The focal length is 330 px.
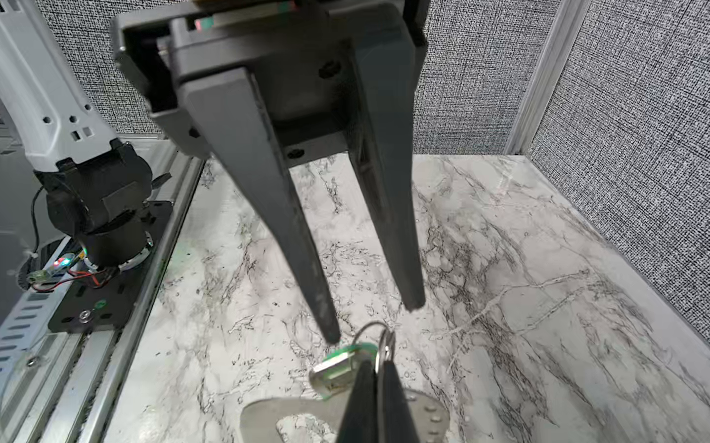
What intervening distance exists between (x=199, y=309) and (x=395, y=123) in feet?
1.291

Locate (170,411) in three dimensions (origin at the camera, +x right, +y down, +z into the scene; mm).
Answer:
(-170, 164, 341)

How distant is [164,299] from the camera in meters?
0.424

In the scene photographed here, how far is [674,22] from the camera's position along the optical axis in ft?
1.510

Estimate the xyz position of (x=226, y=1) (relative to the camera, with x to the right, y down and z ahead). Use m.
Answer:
(-0.039, -0.063, 0.099)

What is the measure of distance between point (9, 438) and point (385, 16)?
1.434ft

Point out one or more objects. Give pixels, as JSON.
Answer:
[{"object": "green key", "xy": [337, 369]}, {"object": "keyring", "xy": [263, 424]}]

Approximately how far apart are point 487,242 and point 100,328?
51.9cm

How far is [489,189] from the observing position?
65.0 centimetres

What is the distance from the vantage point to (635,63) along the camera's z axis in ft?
1.733

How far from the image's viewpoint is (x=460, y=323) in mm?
428

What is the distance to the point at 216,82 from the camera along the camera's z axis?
9.2 centimetres

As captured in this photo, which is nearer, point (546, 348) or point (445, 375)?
point (445, 375)

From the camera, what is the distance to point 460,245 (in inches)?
20.84

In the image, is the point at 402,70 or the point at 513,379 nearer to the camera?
the point at 402,70

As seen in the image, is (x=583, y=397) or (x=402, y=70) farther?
(x=583, y=397)

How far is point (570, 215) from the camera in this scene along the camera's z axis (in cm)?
61.2

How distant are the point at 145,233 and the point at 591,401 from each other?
0.572 metres
